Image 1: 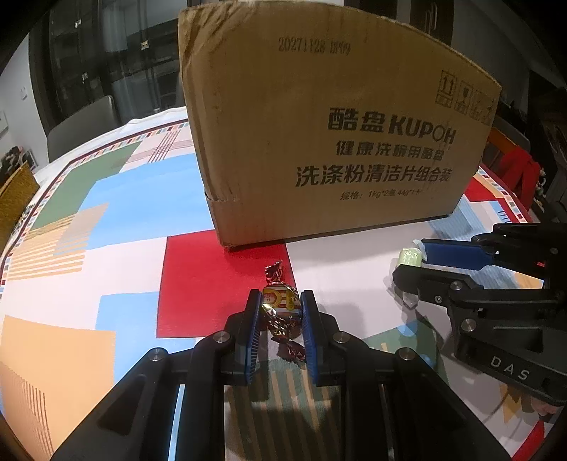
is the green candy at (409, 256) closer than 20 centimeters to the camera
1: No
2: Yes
2
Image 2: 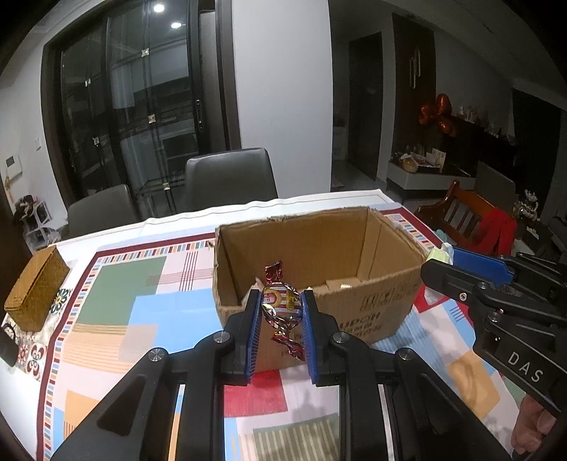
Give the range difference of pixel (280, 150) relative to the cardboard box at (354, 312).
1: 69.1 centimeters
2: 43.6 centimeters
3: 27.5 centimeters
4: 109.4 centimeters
4
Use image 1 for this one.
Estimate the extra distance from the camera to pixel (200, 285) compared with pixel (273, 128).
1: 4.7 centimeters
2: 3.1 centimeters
1
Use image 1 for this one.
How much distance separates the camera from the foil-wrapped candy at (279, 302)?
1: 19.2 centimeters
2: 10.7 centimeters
2
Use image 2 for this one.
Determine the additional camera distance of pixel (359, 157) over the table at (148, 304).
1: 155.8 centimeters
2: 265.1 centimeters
2
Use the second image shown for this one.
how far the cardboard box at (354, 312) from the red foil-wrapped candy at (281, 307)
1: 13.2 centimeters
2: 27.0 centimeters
1
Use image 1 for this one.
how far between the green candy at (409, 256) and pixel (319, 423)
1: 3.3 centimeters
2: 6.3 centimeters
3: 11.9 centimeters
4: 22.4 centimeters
3
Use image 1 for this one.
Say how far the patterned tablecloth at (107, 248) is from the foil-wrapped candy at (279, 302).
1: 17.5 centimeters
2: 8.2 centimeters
1
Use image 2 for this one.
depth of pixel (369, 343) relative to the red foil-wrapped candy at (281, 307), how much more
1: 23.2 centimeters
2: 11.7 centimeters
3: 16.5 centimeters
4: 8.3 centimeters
3
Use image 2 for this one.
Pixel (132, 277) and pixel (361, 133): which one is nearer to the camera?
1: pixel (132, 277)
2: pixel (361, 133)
1
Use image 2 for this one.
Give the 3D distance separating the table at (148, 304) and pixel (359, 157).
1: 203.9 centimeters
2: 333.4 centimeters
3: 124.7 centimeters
2
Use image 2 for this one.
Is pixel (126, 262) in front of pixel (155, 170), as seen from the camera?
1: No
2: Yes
2
